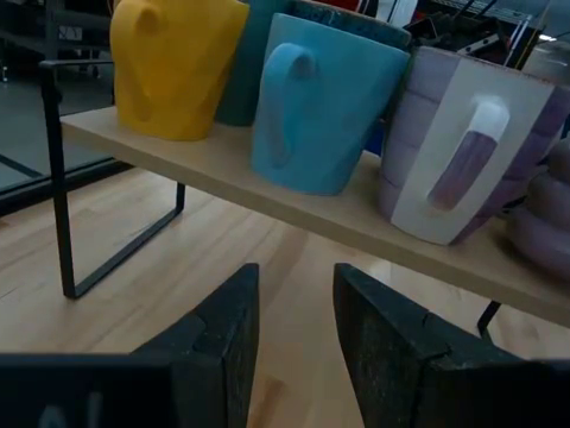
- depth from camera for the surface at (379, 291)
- 0.087 m
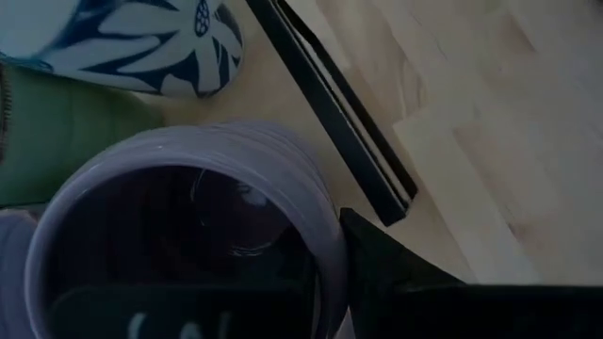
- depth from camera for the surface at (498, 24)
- 0.281 m
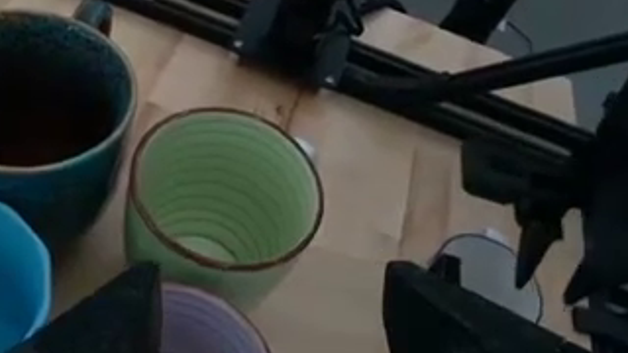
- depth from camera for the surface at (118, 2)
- 0.702 m
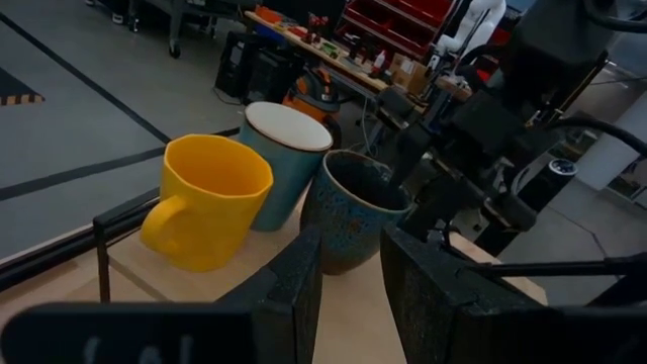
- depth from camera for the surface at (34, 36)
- 2.530 m
